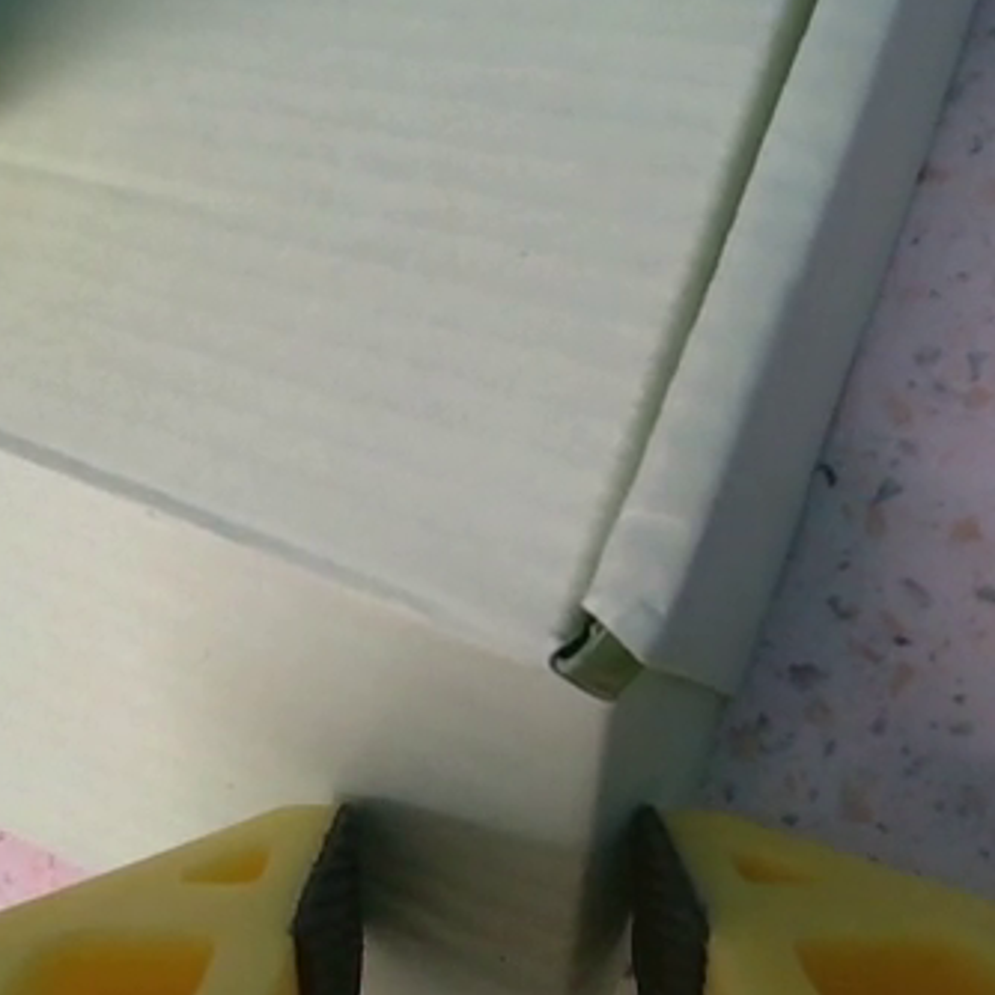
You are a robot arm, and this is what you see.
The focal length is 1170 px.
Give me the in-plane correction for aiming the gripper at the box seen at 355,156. Adjust 12 mm left and 50 mm up.
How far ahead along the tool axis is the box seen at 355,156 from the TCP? That'd be 30 mm.
